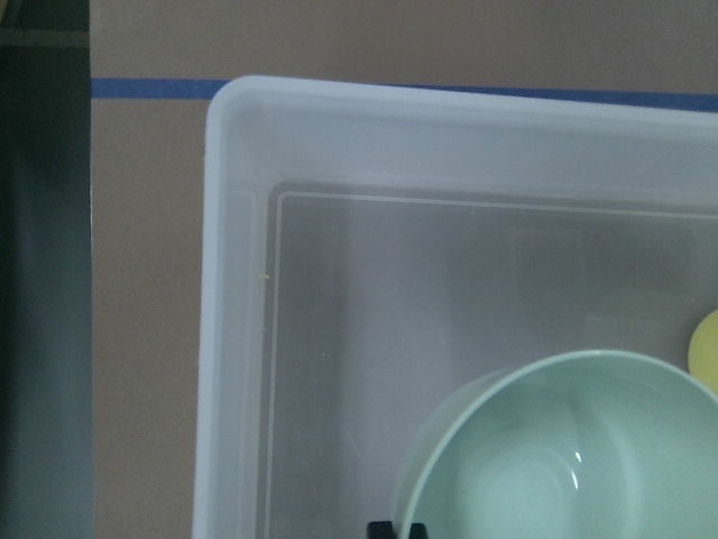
[request] Distance of point (297,505) from the lens?
1) 19.3 in
2) 9.8 in
[reply] 2
[request] camera to point (282,82) longer than camera to point (414,20)?
1) Yes
2) No
[reply] 2
[request] Calculate the distance from point (222,467) to point (282,82).
1) 5.0 in
2) 13.2 in
3) 8.1 in
[reply] 1
[request] Camera-to-point (144,96) range?
1) 10.1 in
2) 5.7 in
3) 3.2 in
[reply] 1
[request] between point (184,476) and point (222,467) which is further from camera
1) point (222,467)
2) point (184,476)
[reply] 2
[request] What's the distance to point (393,285) from the camera position?
1) 5.2 in
2) 10.2 in
3) 2.6 in
[reply] 2
